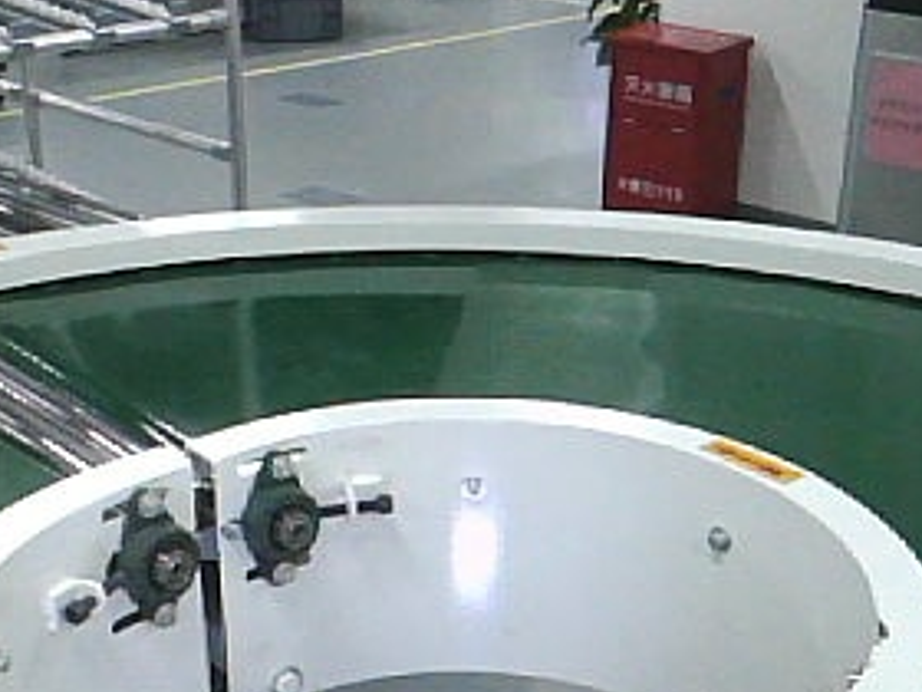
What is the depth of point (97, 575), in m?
1.112
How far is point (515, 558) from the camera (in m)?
1.283
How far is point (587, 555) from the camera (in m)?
1.262
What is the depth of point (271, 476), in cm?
120.3
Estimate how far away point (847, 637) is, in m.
1.043
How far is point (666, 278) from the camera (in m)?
1.699
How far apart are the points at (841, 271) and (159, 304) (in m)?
0.690
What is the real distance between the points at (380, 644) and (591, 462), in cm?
23.5
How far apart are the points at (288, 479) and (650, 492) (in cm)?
27.1
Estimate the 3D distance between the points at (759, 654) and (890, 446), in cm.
23.3
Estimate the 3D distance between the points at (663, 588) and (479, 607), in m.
0.159
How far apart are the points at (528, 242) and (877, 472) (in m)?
0.587
